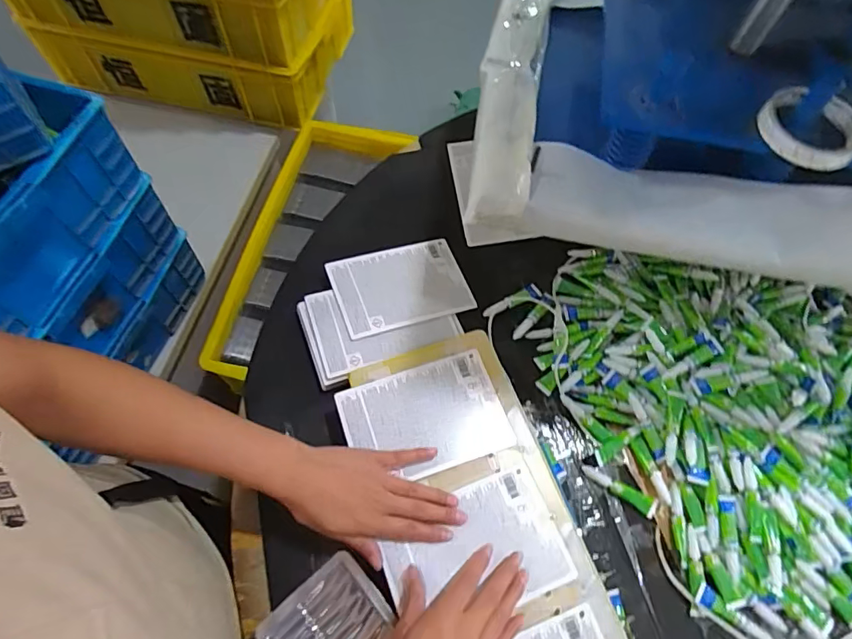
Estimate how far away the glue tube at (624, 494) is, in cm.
53.4
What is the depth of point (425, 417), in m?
0.528
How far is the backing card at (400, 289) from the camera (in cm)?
63.4
